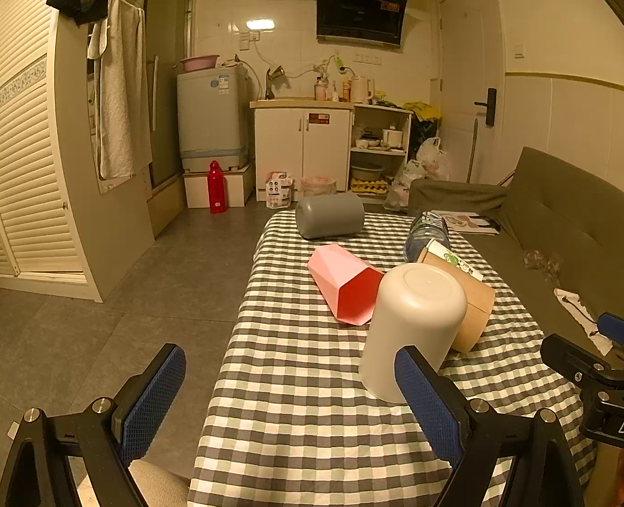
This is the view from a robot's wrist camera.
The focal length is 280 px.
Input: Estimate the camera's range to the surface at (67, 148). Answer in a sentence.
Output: Along the camera's viewing axis, the surface at (67, 148) is 69.4 cm out.
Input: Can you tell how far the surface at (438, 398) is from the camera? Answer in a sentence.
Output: Seen from the camera, the surface at (438, 398) lies at a depth of 7.2 cm.
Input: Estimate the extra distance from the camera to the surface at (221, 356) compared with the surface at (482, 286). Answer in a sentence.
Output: Compared with the surface at (482, 286), the surface at (221, 356) is farther from the lens by 59.2 cm.
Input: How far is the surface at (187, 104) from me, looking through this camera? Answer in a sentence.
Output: The camera depth at the surface at (187, 104) is 163.4 cm.
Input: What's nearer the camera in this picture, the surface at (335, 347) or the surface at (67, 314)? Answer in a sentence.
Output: For the surface at (335, 347) versus the surface at (67, 314), closer to the camera is the surface at (335, 347).
